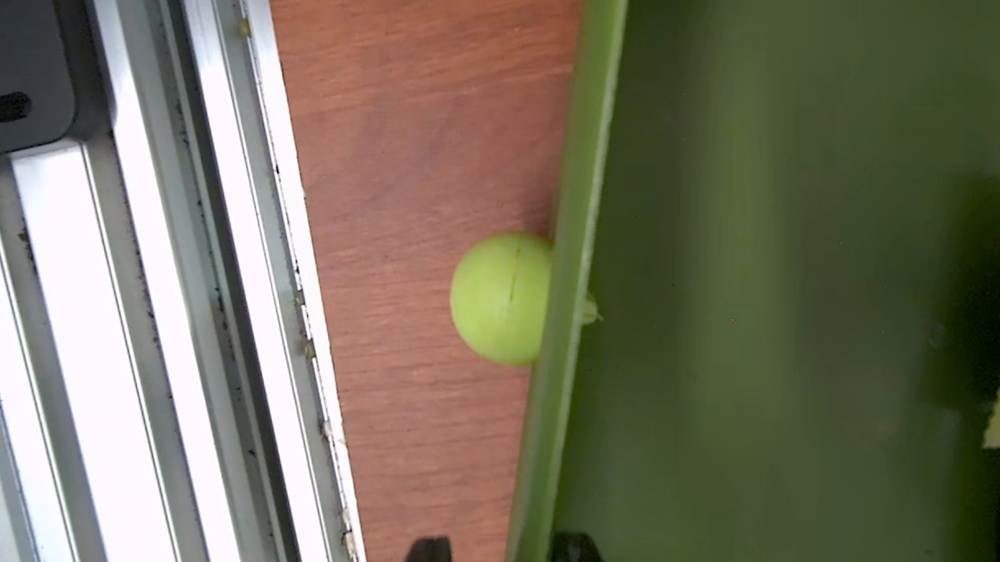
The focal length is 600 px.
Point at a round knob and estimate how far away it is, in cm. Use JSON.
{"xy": [504, 301], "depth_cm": 11.6}
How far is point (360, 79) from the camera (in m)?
0.147
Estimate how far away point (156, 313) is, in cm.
15.9
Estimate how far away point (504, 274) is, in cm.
11.6
